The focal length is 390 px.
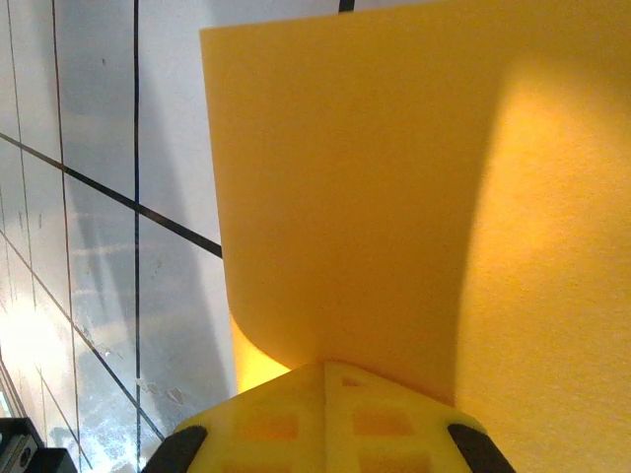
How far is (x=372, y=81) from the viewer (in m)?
0.07

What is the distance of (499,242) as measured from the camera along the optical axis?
2.41 inches

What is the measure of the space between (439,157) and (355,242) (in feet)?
0.07

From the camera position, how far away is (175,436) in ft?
0.20

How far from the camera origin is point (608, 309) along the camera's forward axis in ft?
0.18

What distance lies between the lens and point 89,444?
0.857 feet

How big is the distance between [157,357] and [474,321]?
14.2 centimetres

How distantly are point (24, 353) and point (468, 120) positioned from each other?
47.7 centimetres

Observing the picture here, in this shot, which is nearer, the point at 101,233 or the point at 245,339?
the point at 245,339

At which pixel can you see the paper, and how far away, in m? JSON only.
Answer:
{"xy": [394, 196], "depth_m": 0.069}

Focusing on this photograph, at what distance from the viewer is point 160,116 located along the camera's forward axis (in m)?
0.14

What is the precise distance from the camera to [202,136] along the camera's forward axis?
0.395 feet

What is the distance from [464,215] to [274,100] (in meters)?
0.04

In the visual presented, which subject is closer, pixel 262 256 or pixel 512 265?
pixel 512 265

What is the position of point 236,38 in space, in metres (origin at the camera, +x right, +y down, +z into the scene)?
(-0.017, -0.044, 0.085)

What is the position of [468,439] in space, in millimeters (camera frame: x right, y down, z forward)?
(23, 30, 59)

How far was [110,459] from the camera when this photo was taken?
232mm

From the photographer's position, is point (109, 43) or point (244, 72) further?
point (109, 43)
